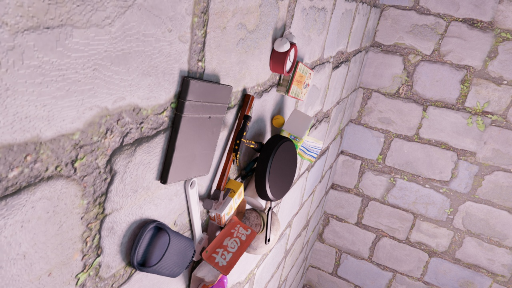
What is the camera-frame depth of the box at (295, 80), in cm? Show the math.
Edge pixels: (301, 62), (289, 96)
Physical size across the line of sight ≈ 12.1 cm
Apparent size = √((301 - 289)² + (96 - 62)²) = 36 px
Focal length ≈ 370 px
Distance from the camera = focal length × physical size / apparent size = 370 × 12.1 / 36 = 124.4 cm
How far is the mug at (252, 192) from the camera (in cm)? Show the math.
Edge pixels: (246, 179), (264, 210)
Physical size across the line of sight ≈ 11.5 cm
Apparent size = √((264 - 246)² + (210 - 179)²) = 36 px
Distance from the camera = focal length × physical size / apparent size = 370 × 11.5 / 36 = 118.2 cm
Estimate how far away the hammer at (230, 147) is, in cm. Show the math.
Edge pixels: (251, 94), (215, 193)
Physical size across the line of sight ≈ 26.4 cm
Apparent size = √((251 - 215)² + (193 - 94)²) = 105 px
Distance from the camera = focal length × physical size / apparent size = 370 × 26.4 / 105 = 93.0 cm
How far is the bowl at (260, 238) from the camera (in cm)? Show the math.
Edge pixels: (258, 210), (258, 255)
Physical size across the line of sight ≈ 15.8 cm
Apparent size = 255 - 210 = 45 px
Distance from the camera = focal length × physical size / apparent size = 370 × 15.8 / 45 = 129.9 cm
